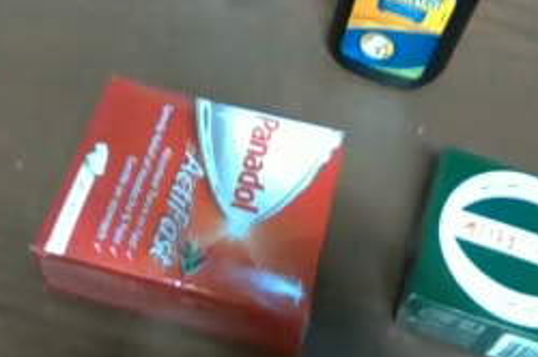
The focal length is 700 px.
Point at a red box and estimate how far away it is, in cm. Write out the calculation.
Position in the image: (186, 226)
Endpoints: (67, 175), (320, 244)
Span in pixels = sqrt((320 - 67)^2 + (244 - 175)^2) = 262 px
Physical span ≈ 8.4 cm
Depth = focal length * physical span / span in pixels = 700 * 8.4 / 262 = 22.4 cm
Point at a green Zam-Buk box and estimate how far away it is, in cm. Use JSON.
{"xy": [511, 282], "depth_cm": 22.3}
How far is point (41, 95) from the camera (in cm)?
28.0
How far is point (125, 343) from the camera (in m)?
0.23
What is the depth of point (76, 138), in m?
0.27
